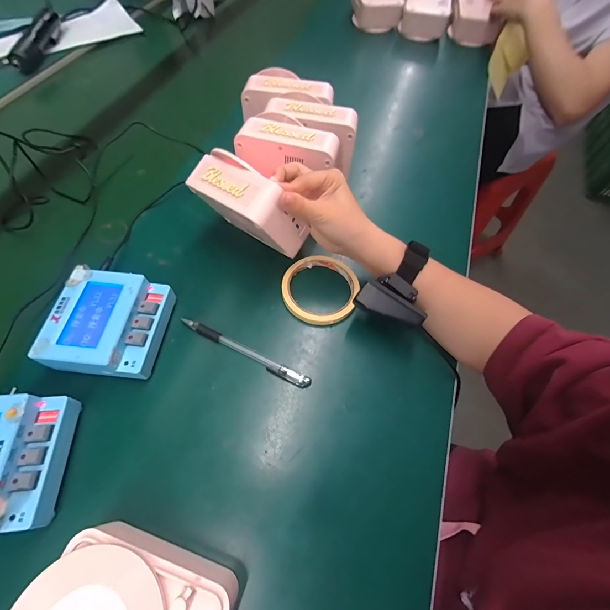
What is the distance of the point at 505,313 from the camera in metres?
0.320

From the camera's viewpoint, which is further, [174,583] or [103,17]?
[103,17]

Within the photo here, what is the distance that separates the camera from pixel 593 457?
0.228 m

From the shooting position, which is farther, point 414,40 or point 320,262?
point 414,40

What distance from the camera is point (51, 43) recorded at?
65.1 centimetres

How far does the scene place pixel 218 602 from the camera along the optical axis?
0.692ft

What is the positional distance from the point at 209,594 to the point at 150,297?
0.860 feet

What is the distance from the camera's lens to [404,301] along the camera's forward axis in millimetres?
312

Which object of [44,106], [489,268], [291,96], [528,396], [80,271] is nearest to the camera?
[528,396]

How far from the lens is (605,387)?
0.737ft

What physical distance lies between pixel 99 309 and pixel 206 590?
257 millimetres

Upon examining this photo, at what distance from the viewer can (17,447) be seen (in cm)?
25.4

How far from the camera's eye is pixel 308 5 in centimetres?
75.9

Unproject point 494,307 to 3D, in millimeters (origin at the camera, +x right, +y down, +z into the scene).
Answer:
(198, 3, 324)

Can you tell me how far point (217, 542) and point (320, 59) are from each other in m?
1.060

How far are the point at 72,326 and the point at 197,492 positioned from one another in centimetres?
29.0

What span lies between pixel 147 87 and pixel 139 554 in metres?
0.846

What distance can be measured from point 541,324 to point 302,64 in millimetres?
884

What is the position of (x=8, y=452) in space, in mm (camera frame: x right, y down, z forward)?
(-237, 118, 248)

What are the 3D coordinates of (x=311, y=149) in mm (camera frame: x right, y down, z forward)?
(8, -182, 362)

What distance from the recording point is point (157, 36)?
0.749 m

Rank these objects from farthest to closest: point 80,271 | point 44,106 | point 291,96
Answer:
point 44,106
point 291,96
point 80,271

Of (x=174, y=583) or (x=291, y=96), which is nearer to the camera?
(x=174, y=583)
